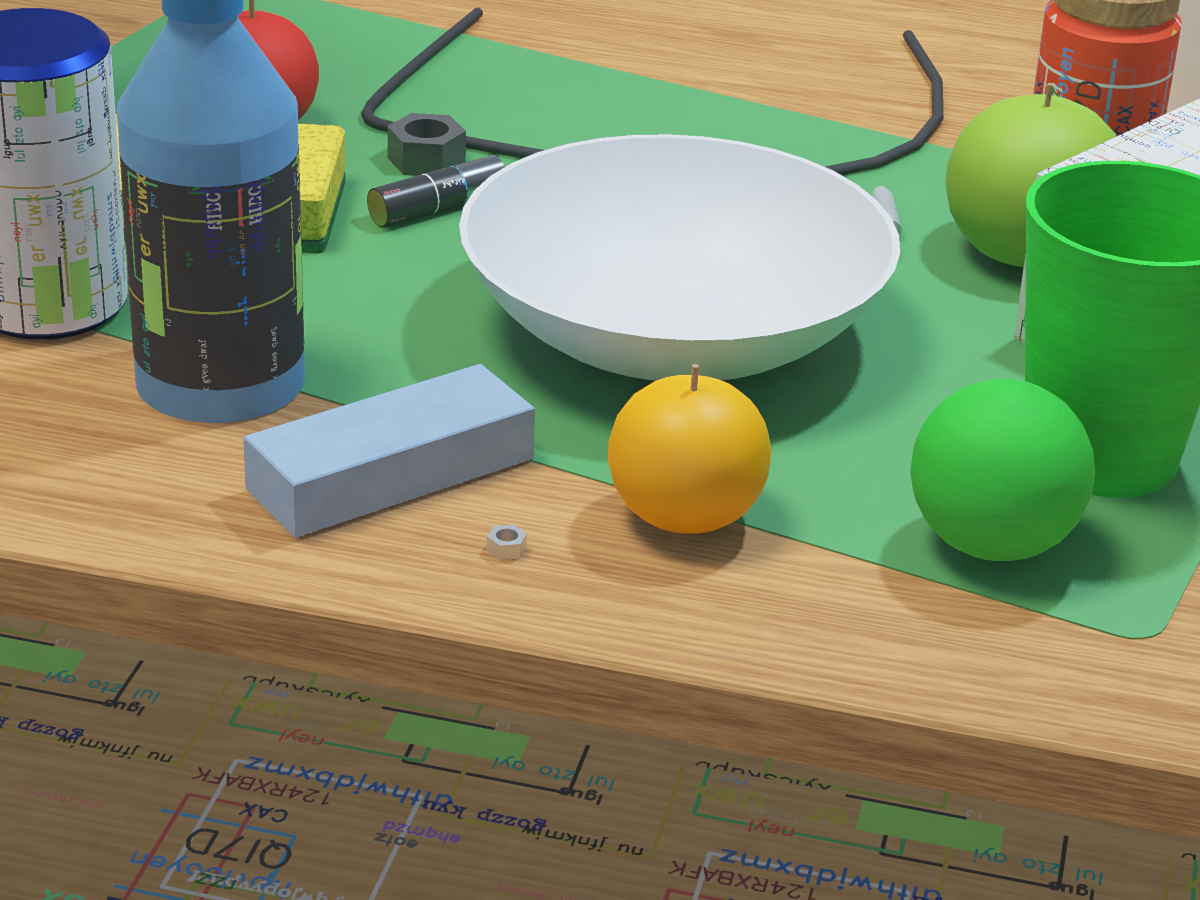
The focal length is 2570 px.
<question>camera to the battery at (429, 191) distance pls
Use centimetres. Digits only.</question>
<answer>115.4</answer>
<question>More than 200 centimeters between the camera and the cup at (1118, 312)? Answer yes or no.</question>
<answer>no</answer>
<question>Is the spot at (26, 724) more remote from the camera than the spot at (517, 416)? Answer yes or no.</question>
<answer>yes</answer>
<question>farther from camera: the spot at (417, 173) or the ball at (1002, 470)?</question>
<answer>spot at (417, 173)</answer>
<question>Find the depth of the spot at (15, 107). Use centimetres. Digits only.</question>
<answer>99.8</answer>
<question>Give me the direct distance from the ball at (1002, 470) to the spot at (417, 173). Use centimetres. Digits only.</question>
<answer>39.4</answer>
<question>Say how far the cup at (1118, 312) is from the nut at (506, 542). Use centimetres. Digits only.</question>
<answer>23.8</answer>
